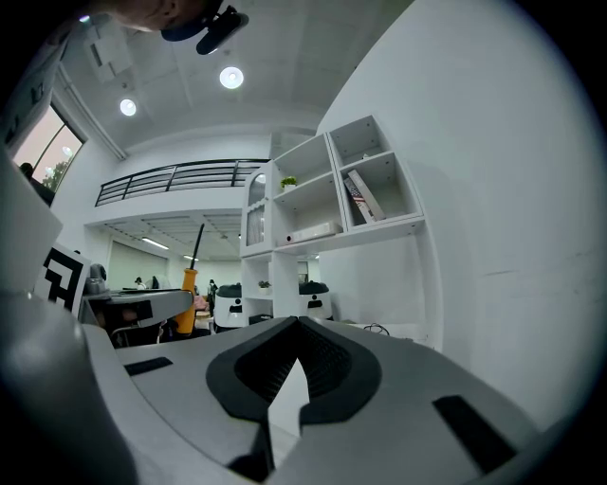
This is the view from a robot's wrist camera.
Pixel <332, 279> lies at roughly 1.69 m from the camera.
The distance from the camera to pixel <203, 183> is 2.51 m.
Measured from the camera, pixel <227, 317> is 1.21 m away.
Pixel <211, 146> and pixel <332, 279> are 4.09 m apart.
